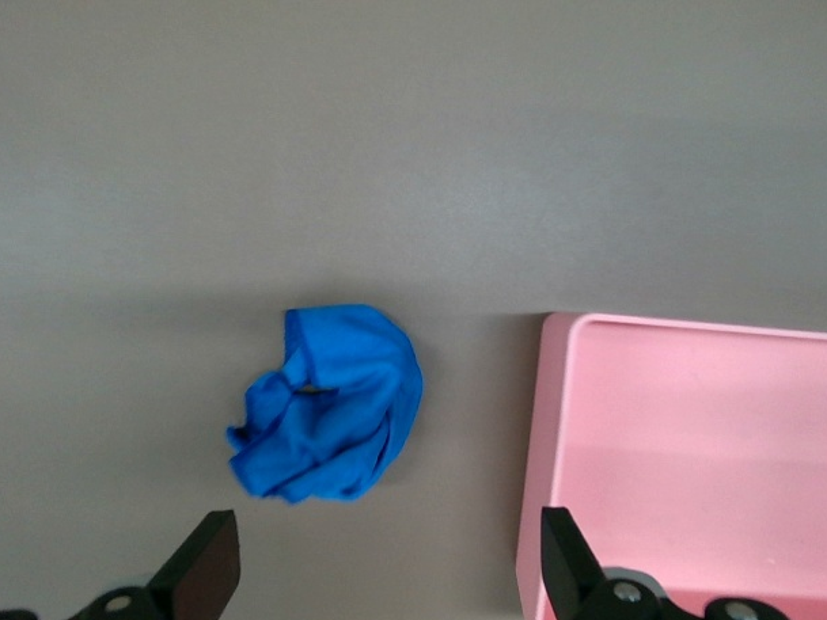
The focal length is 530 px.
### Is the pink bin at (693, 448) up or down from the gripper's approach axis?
Go down.

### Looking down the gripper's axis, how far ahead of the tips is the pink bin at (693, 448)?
9.6 in ahead.

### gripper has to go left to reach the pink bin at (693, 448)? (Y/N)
N

